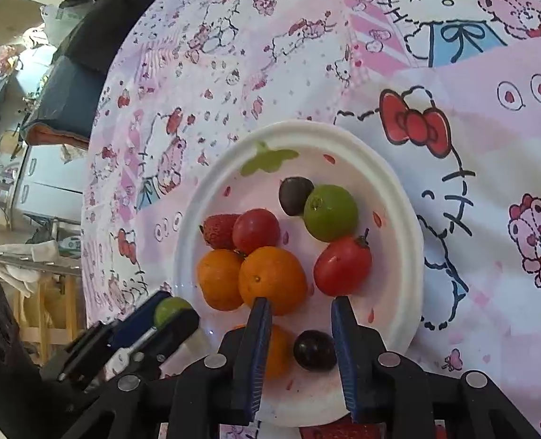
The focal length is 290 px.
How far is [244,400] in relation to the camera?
67 millimetres

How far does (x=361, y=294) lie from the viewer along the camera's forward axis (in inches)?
6.12

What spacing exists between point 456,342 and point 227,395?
105mm

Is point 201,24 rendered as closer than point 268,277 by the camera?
No

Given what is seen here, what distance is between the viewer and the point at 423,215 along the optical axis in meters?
0.13

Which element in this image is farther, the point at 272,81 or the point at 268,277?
the point at 272,81

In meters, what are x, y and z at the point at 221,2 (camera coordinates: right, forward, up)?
(-0.079, 0.332, 0.314)

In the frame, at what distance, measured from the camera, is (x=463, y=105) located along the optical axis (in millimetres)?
115

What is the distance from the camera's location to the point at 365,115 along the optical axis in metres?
0.16

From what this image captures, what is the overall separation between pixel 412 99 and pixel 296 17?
0.17 metres

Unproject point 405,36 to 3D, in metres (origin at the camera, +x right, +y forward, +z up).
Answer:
(0.082, 0.145, 0.119)

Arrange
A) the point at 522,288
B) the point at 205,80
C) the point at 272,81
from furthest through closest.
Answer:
the point at 205,80 → the point at 272,81 → the point at 522,288

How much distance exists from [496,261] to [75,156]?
3.332ft

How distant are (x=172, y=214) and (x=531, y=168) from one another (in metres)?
0.28

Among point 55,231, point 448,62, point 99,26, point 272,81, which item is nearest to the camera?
point 448,62

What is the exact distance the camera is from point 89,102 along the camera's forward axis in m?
0.46

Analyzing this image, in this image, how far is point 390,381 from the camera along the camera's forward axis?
6.6 cm

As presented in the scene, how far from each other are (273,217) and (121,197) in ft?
0.81

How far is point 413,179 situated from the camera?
0.454ft

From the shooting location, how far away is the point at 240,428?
192mm

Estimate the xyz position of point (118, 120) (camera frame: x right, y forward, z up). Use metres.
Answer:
(-0.238, 0.390, 0.154)

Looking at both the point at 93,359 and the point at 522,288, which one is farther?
the point at 93,359

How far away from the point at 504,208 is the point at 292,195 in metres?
0.12
